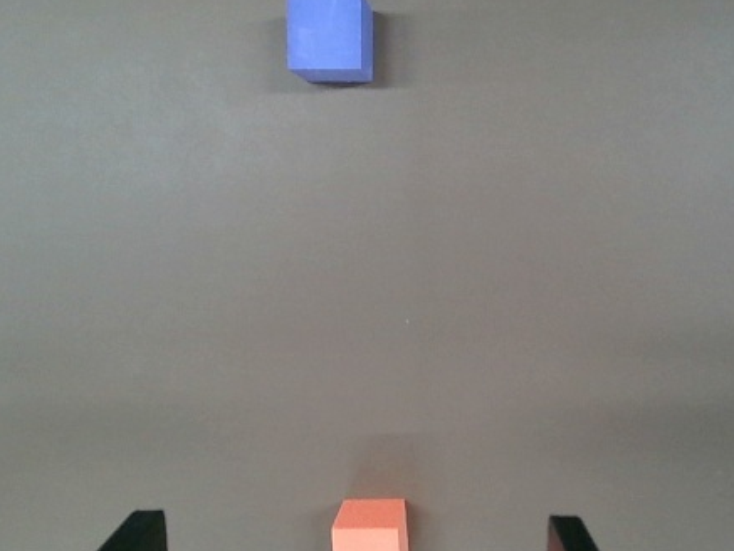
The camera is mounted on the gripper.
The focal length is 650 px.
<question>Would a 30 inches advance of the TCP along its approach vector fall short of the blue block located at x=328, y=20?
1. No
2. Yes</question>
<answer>1</answer>
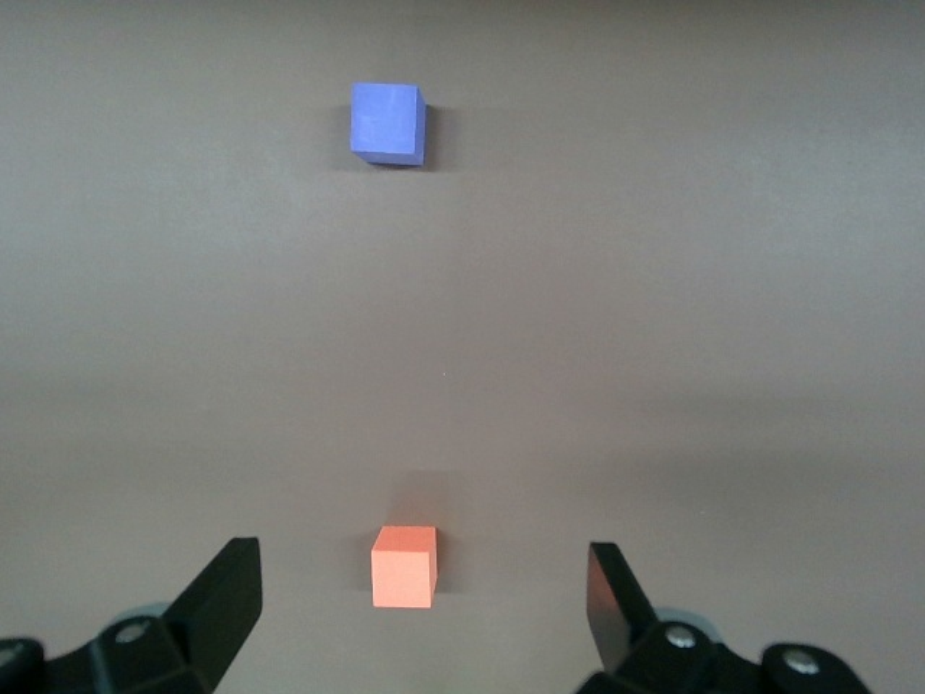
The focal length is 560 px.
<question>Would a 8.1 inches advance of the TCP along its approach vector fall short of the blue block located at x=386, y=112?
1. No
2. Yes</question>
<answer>2</answer>
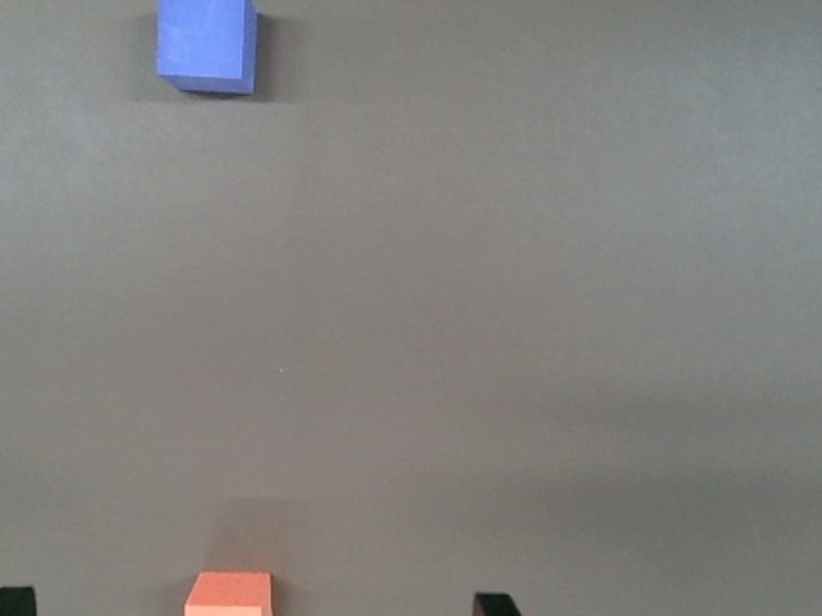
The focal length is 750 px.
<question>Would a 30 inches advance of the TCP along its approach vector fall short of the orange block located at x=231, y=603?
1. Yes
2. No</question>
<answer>2</answer>
